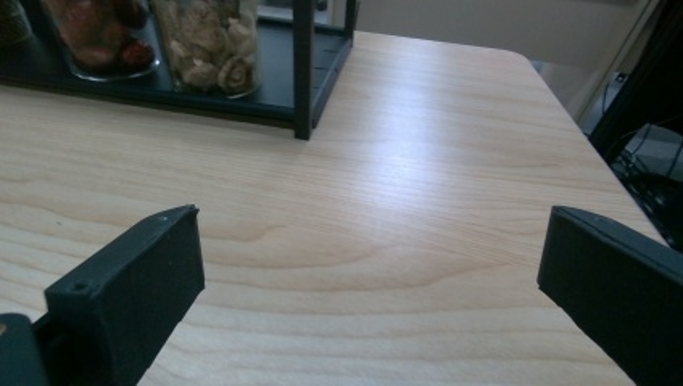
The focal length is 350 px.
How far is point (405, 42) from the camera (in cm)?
40.7
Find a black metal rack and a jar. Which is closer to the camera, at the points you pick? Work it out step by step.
Black metal rack: pixel (305, 47), depth ≈ 19.1 cm
Jar: pixel (206, 28), depth ≈ 21.3 cm
Compare the depths: 19.1 < 21.3
Closer to the camera: black metal rack
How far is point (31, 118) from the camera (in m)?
0.224
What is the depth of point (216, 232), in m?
0.164
